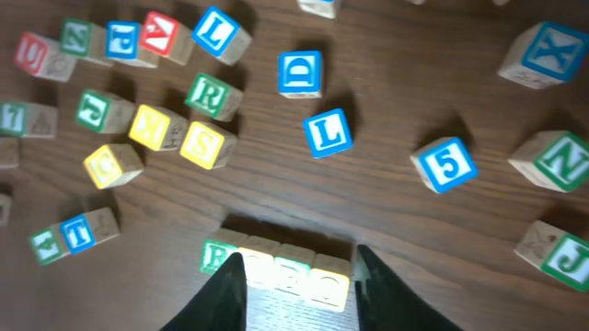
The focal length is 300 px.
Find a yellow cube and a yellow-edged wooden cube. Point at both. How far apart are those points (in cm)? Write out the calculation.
Yellow cube: at (209, 143), depth ≈ 23.8 cm
Yellow-edged wooden cube: at (113, 165), depth ≈ 25.8 cm
Gap across the image ≈ 9.1 cm
Depth gap = 25.8 - 23.8 = 2.0 cm
Total distance = √(gap across the image² + depth gap²) = √(9.1² + 2.0²) = 9.3 cm
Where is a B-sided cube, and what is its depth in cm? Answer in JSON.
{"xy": [540, 64], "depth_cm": 18.9}
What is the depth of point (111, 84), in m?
0.286
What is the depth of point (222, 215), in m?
0.274
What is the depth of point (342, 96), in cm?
24.4
